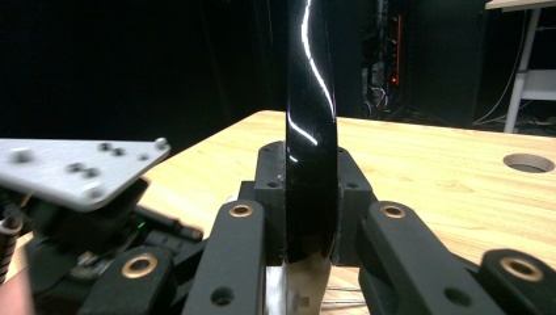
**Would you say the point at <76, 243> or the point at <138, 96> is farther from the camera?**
the point at <138, 96>

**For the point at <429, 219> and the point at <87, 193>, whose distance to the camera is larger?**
the point at <429, 219>

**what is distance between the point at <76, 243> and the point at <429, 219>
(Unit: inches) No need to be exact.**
12 inches

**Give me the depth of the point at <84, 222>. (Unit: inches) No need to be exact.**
5 inches

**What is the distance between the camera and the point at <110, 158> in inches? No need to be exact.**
6 inches

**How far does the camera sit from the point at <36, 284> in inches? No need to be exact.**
5 inches

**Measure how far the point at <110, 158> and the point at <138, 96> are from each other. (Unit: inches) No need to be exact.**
41 inches

